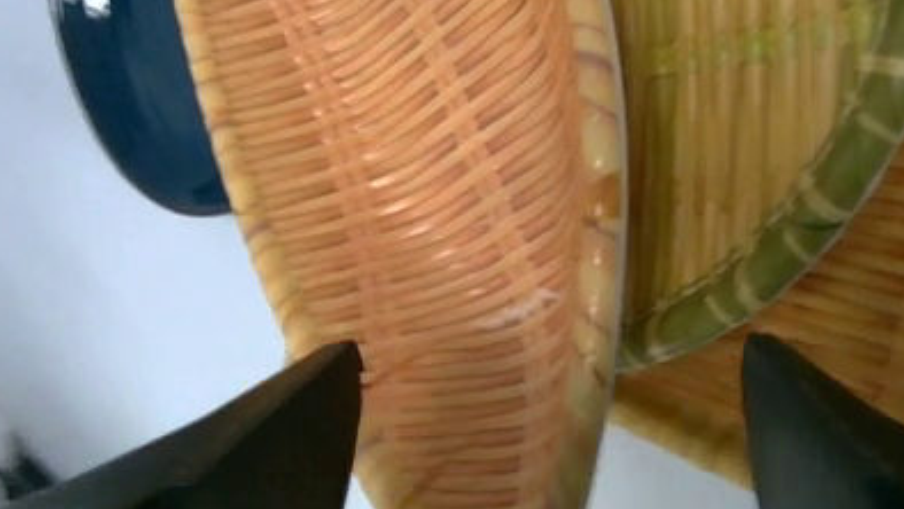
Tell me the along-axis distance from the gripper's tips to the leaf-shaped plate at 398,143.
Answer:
Roughly 7.0 cm ahead of the tips.
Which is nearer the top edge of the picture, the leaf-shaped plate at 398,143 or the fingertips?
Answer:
The leaf-shaped plate at 398,143 is nearer the top of the picture than the fingertips.
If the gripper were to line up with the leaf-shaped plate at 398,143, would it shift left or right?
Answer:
That's left.
